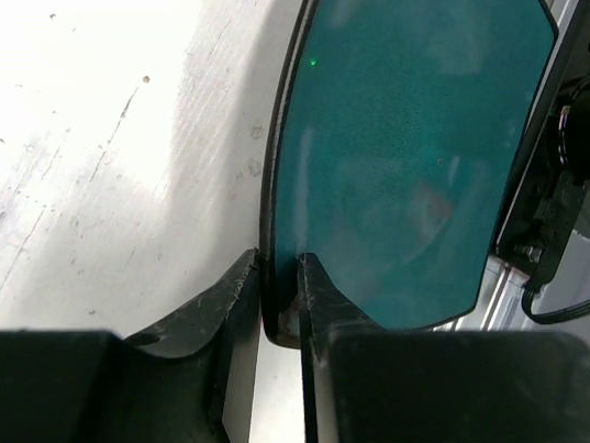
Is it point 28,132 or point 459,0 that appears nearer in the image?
point 28,132

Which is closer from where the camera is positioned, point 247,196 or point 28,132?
point 28,132

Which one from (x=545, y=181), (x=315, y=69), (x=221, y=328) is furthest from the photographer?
(x=545, y=181)

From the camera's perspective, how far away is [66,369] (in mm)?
33

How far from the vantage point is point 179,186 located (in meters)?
0.171

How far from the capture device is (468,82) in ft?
0.639

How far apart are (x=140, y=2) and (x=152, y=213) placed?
7.8 cm

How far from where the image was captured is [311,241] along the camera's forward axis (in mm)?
154

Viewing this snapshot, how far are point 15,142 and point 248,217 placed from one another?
9.0 centimetres

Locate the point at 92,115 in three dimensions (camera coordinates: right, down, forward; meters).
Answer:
(-0.072, -0.038, 0.153)

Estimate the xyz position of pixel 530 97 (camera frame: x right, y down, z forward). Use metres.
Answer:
(0.127, -0.067, 0.230)

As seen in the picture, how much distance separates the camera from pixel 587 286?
33.1cm

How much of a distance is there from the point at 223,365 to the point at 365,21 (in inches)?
4.99

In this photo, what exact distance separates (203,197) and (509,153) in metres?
0.166

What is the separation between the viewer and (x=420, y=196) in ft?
0.633

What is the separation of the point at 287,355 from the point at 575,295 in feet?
0.808

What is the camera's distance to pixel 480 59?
7.70 inches

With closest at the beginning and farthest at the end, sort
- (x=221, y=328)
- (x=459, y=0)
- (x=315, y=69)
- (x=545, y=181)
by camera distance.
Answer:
(x=221, y=328) → (x=315, y=69) → (x=459, y=0) → (x=545, y=181)

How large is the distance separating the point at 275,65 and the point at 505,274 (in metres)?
0.205

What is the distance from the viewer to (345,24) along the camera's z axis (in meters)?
0.145

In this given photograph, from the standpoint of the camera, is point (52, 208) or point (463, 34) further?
point (463, 34)

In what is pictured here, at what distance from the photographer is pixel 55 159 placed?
5.88 inches

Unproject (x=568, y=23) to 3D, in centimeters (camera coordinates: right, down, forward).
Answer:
(17.7, -12.8, 27.3)
